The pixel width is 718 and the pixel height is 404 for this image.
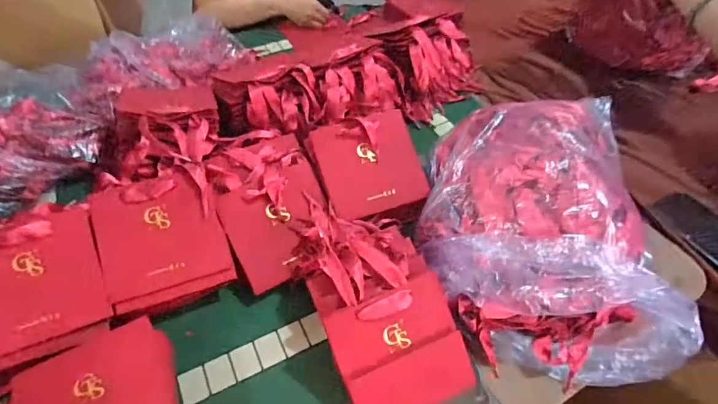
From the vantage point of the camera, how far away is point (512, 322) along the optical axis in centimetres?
50.2

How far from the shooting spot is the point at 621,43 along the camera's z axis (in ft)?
2.893

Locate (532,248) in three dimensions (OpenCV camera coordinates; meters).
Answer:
(0.188, 0.051, 0.467)

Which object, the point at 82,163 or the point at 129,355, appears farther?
the point at 82,163

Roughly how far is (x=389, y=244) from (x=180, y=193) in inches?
10.63

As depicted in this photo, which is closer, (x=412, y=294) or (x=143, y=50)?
(x=412, y=294)

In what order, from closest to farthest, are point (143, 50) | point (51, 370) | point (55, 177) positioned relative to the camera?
point (51, 370), point (55, 177), point (143, 50)

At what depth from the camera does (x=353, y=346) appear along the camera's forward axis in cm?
46.2

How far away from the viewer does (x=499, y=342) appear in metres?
0.513

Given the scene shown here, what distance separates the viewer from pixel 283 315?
57.7 centimetres

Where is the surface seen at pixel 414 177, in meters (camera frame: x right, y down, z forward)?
(0.080, -0.035, 0.620)

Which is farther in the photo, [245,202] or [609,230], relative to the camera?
[245,202]

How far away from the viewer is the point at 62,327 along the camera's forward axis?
48.4 centimetres

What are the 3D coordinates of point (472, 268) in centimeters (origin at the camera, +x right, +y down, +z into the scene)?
(12.6, 7.3, 48.0)

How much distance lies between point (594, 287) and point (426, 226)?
0.634 ft

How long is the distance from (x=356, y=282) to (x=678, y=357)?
1.127 ft

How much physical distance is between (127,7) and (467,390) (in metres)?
1.085

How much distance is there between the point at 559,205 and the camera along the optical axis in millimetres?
520

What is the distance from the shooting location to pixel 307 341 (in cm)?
53.0

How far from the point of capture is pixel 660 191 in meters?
0.682

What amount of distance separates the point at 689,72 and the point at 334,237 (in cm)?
84.5

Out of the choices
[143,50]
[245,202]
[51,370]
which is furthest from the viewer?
[143,50]

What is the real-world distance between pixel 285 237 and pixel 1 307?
31.6cm
